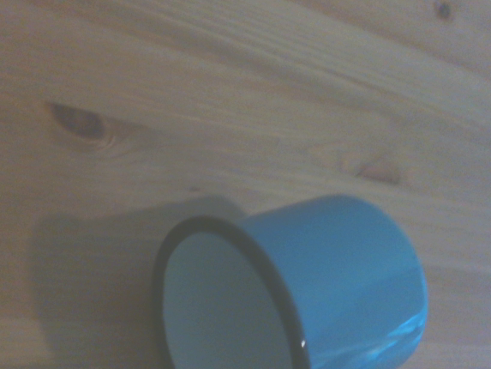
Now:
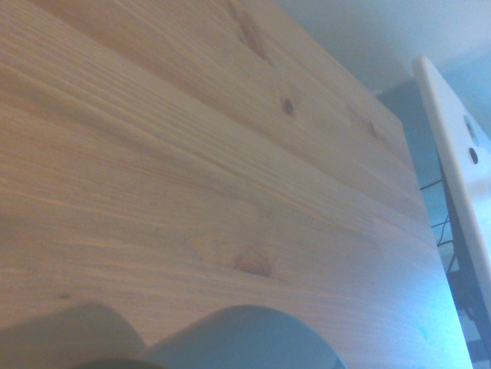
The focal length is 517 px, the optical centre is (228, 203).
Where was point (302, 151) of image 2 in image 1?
[458, 59]
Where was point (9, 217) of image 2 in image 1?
[153, 129]
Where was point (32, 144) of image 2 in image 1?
[172, 73]
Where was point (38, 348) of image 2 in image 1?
[174, 224]
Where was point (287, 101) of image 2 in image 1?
[443, 5]
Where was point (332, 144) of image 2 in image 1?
out of view
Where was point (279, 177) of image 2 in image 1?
[424, 88]
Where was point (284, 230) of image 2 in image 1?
[422, 141]
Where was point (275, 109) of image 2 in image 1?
[427, 17]
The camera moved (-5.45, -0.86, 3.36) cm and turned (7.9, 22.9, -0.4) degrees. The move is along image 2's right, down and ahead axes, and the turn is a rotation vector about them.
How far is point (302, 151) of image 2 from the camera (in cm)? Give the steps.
In image 1: (458, 59)
Lens distortion: small
Corrected for the turn = (458, 59) rotated by (-7.9, -22.9, 0.4) degrees = (235, 144)
Parallax in x = 235 - 302 = -67 px
Pixels from centre = 235 - 228 = 7 px
Depth = (focal length · move right - pixels from centre · move ahead) / parallax = (517 · (-5.45) - 7 · 3.36) / (-67) = (-2817.65 - 23.52) / (-67) = -2841.17 / (-67) = 42.4 cm
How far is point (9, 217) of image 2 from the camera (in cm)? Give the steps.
In image 1: (153, 129)
Lens distortion: small
Corrected for the turn = (153, 129) rotated by (-7.9, -22.9, 0.4) degrees = (-82, 195)
Parallax in x = -82 - 9 = -91 px
Pixels from centre = -82 - 228 = -310 px
Depth = (focal length · move right - pixels from centre · move ahead) / parallax = (517 · (-5.45) - (-310) · 3.36) / (-91) = (-2817.65 - (-1041.6)) / (-91) = -1776.05 / (-91) = 19.5 cm
